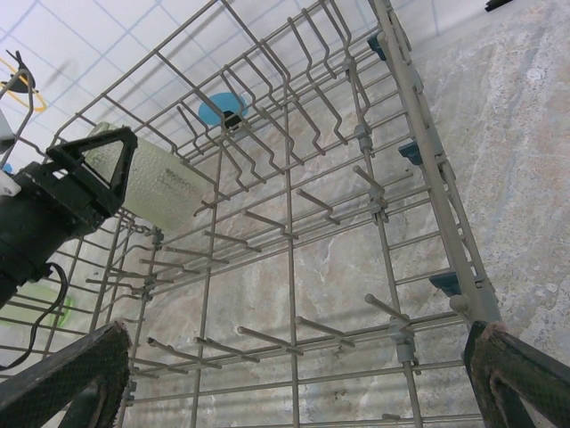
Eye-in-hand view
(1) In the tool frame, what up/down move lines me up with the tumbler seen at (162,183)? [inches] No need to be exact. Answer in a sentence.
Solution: For the arm to point straight at the tumbler seen at (162,183), its up/down shift in the gripper frame is 2 in down.
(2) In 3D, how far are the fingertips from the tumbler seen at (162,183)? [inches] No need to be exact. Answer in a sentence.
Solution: From the end effector fingertips to the tumbler seen at (162,183) it is 11 in.
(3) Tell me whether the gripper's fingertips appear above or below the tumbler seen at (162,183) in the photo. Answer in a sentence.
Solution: The gripper's fingertips appear below the tumbler seen at (162,183) in the photo.
